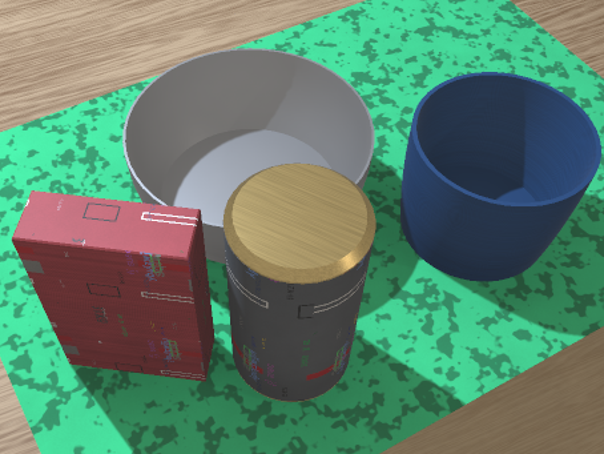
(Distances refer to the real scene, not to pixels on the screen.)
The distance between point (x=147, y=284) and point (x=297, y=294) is 7.1 centimeters.
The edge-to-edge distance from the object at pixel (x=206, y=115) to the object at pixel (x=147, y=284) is 3.4 centimeters.
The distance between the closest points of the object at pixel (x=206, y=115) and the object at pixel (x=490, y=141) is 1.9 centimeters.
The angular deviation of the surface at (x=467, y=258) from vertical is 6 degrees.
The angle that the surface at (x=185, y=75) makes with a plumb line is 3 degrees.
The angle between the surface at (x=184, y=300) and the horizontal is 90 degrees.
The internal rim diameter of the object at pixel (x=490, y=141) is 9.8 centimeters.
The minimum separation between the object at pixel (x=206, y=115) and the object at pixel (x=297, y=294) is 1.0 centimeters.
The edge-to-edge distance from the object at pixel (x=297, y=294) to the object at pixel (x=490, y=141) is 6.7 centimeters.
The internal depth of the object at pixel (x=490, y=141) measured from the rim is 7.2 centimeters.
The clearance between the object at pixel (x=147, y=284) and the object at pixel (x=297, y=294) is 1.1 centimeters.
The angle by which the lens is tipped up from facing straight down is 39 degrees.
